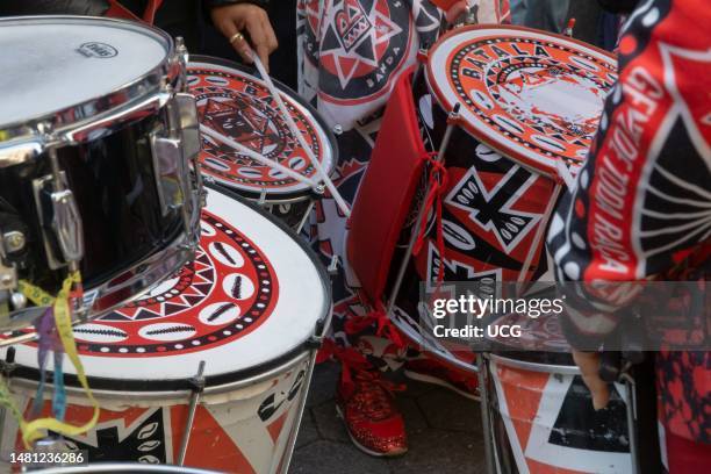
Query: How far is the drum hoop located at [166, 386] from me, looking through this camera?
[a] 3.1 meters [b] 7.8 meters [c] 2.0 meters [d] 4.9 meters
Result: [c]
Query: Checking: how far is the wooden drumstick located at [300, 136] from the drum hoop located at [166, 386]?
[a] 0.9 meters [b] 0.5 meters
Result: [a]
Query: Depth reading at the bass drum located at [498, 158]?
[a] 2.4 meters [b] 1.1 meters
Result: [a]
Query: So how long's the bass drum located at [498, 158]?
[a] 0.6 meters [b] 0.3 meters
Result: [a]
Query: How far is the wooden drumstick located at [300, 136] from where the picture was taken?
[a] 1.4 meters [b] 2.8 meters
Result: [b]
